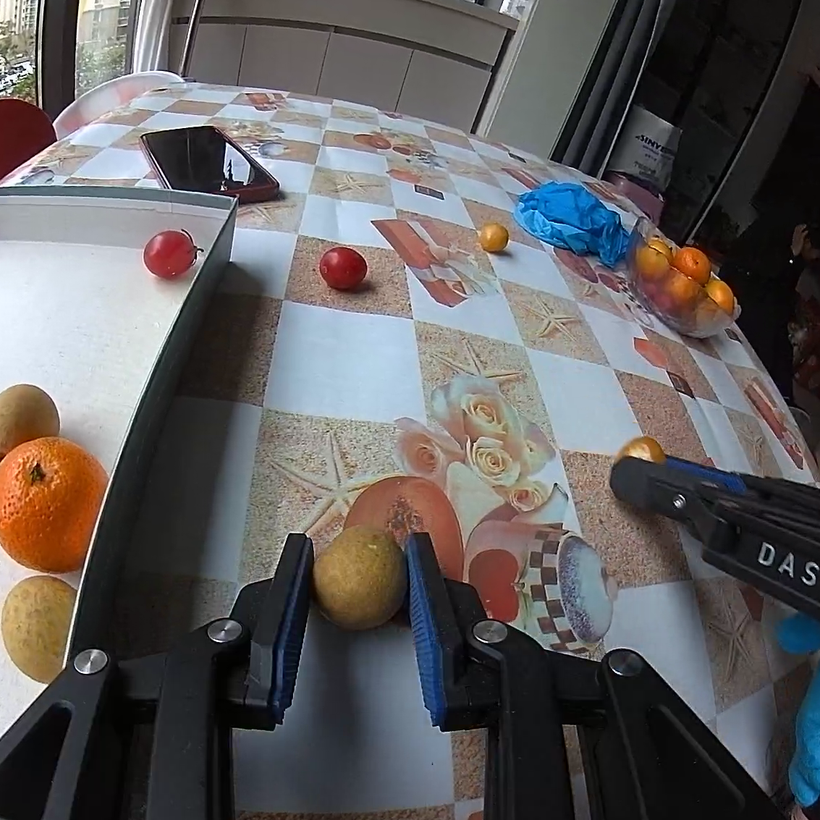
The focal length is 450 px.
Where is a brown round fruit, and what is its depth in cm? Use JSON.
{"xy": [360, 575], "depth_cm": 10.1}
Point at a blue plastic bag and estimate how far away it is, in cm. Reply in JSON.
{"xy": [561, 213], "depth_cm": 32.0}
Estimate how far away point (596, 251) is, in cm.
34.1
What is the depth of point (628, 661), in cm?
6.3
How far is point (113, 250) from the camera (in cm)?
19.2
